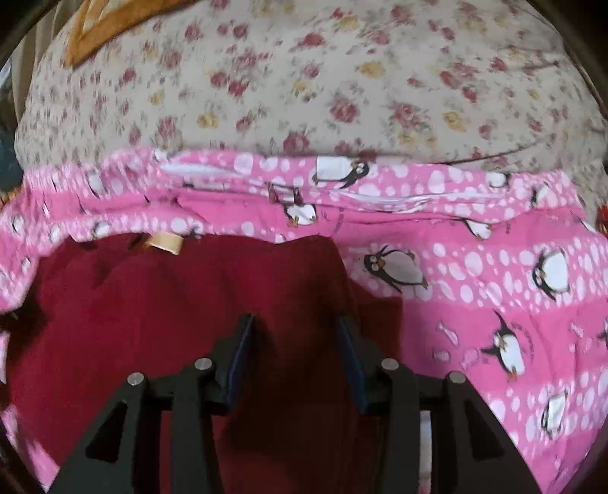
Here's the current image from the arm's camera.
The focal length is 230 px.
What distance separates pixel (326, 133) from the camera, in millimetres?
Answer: That's 189 mm.
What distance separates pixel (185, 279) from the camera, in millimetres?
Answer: That's 147 mm.
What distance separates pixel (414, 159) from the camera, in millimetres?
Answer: That's 181 mm.
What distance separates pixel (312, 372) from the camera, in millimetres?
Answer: That's 107 mm.
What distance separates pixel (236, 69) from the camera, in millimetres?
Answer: That's 186 mm.
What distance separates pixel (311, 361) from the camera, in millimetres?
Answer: That's 109 mm.
